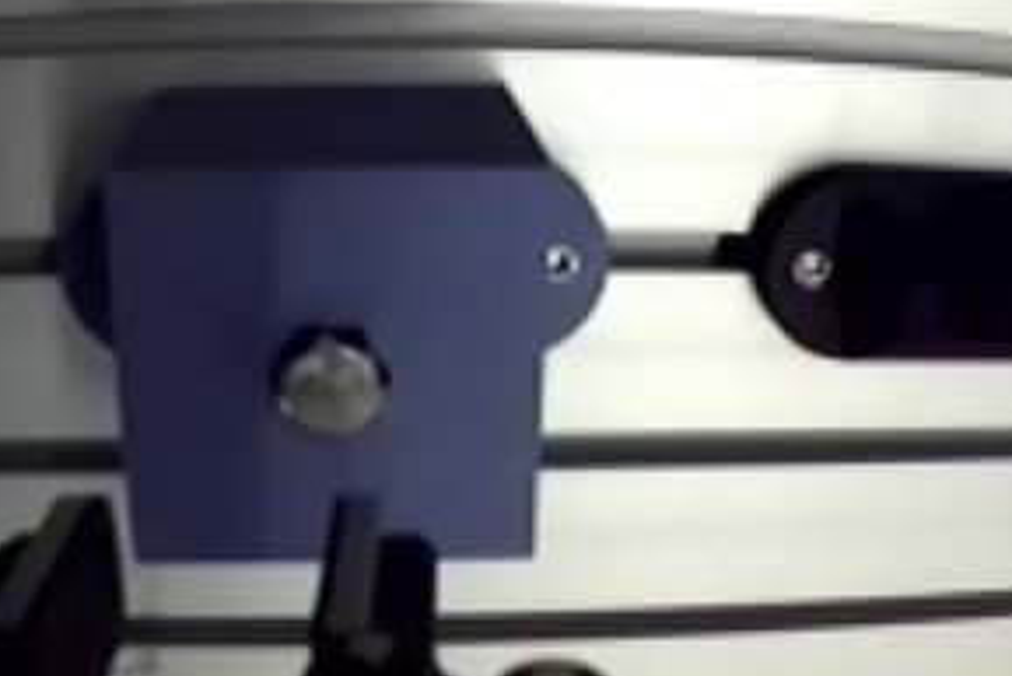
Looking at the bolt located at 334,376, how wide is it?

About 1.9 centimetres

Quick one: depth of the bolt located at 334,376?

About 22.4 centimetres

